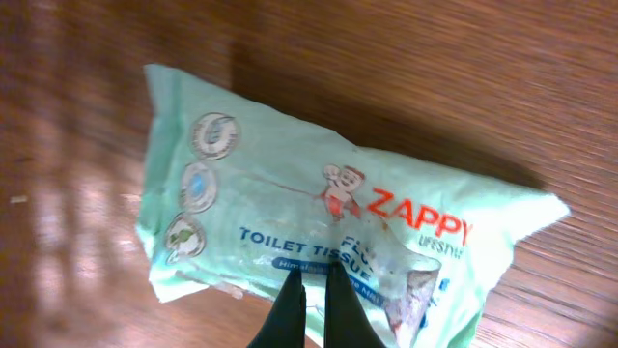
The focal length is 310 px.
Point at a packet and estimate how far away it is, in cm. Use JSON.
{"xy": [273, 199], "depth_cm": 9.9}
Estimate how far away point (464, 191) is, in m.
0.094
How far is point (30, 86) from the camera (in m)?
0.133
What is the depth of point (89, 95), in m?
0.128
